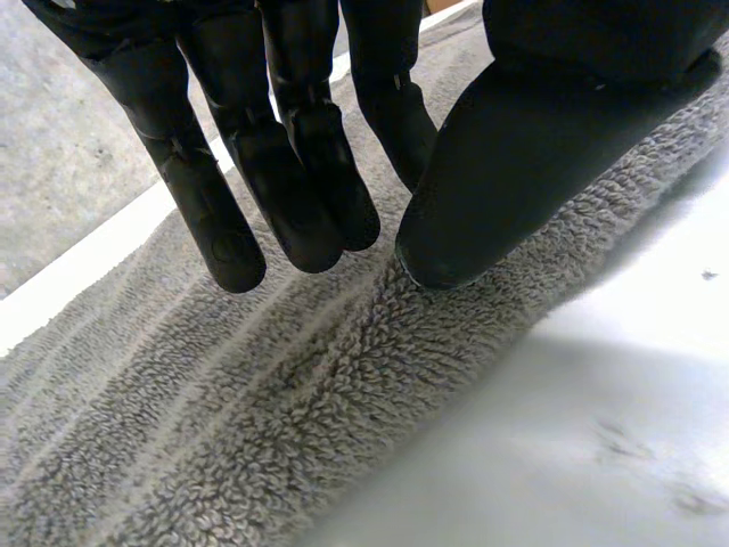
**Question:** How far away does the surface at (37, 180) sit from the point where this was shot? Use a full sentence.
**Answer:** The distance from the camera to the surface at (37, 180) is 56.5 centimetres.

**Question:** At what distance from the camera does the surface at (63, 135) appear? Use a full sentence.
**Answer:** From the lens, the surface at (63, 135) is about 58.8 centimetres away.

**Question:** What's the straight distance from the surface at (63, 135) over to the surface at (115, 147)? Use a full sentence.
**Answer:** A string stretched from the surface at (63, 135) to the surface at (115, 147) would measure 6.5 centimetres.

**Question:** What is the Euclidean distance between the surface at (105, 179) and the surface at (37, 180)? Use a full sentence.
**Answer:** Measured in 3D, the distance from the surface at (105, 179) to the surface at (37, 180) is 8.1 centimetres.

